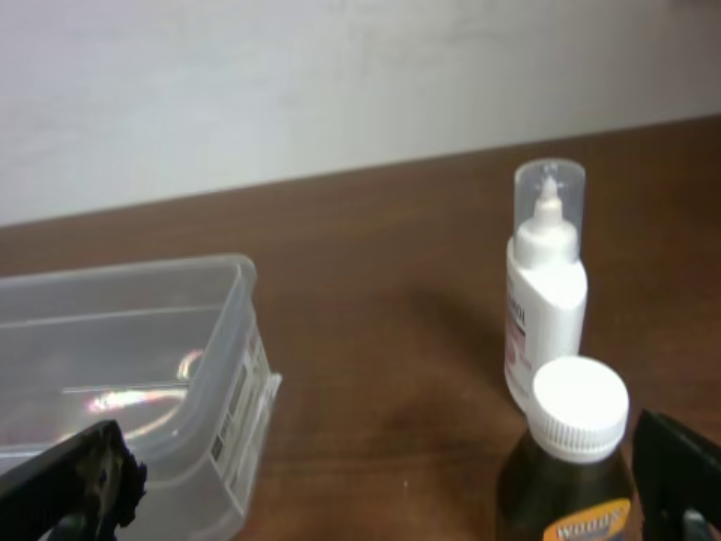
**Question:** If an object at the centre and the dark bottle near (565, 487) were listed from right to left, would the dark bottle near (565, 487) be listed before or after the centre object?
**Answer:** before

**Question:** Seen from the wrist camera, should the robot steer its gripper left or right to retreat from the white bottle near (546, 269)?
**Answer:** left

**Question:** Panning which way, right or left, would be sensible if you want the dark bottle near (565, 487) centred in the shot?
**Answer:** right

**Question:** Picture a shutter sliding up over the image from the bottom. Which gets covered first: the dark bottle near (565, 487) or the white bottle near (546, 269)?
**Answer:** the dark bottle

